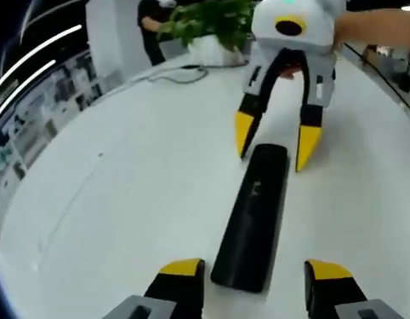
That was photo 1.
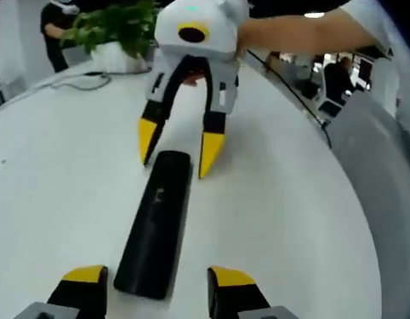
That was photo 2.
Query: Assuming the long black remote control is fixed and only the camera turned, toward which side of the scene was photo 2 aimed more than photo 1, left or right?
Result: right
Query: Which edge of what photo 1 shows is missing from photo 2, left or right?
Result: left
